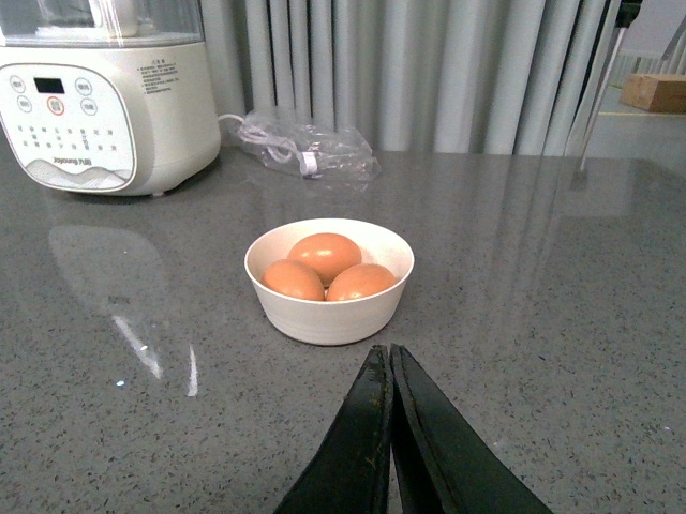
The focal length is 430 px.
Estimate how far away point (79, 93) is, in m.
0.422
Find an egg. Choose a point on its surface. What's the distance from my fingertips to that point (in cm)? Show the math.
Where the fingertips would meet: pixel (377, 358), depth ≈ 10.0 cm
Egg: pixel (360, 281), depth ≈ 28.0 cm
Ahead = object depth - fingertip depth = 28.0 - 10.0 = 18.0 cm
Right of the fingertips ≈ 0.3 cm
Down from the fingertips ≈ -1.0 cm
Total distance = sqrt(ahead^2 + right^2 + down^2) = sqrt(18.0^2 + 0.3^2 + (-1.0)^2) = 18.0 cm
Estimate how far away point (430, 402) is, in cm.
7.8
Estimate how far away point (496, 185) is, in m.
0.570
